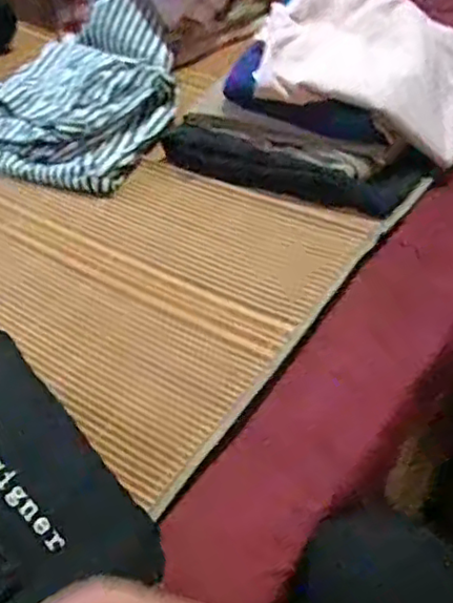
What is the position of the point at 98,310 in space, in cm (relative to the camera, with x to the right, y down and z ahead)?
(-12.3, 0.9, 64.8)

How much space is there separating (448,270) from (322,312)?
148mm

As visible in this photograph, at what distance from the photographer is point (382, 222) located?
66.5 cm

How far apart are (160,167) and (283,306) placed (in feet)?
0.849

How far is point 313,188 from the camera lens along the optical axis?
71.6 centimetres

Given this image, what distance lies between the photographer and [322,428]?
1.848ft

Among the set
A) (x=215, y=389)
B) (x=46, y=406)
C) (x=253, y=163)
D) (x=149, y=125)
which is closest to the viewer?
(x=46, y=406)

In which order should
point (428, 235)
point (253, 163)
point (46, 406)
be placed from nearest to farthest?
point (46, 406) → point (428, 235) → point (253, 163)

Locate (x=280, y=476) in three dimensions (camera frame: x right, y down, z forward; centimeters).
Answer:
(4.3, 13.9, 54.2)

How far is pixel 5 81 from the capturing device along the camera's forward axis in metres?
0.877

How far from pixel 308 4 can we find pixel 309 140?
0.563ft

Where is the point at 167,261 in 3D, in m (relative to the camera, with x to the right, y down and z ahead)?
(-0.060, -0.041, 0.692)

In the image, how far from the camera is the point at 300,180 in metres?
0.721

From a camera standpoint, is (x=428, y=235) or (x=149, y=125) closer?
(x=428, y=235)

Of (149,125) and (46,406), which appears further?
(149,125)

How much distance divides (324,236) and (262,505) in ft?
0.890

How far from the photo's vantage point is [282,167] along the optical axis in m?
0.726

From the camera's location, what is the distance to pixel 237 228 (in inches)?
27.79

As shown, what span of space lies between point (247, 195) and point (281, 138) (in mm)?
72

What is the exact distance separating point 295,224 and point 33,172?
0.323 meters

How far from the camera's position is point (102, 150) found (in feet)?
2.689

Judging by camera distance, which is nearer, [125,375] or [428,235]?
[125,375]

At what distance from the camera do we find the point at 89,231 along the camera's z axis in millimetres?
728
